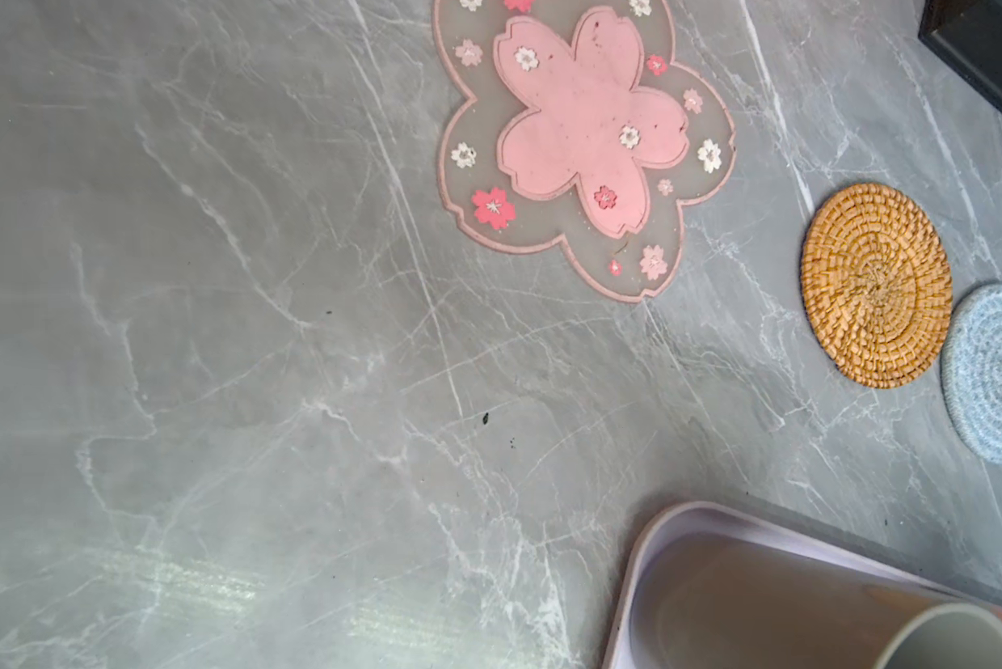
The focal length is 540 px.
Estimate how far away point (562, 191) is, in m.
0.24
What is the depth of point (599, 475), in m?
0.25
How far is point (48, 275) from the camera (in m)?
0.18
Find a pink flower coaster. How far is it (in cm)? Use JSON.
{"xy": [583, 124], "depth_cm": 25.0}
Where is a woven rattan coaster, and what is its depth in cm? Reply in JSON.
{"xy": [874, 258], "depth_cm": 30.6}
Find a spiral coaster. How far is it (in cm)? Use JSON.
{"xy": [998, 356], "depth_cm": 33.8}
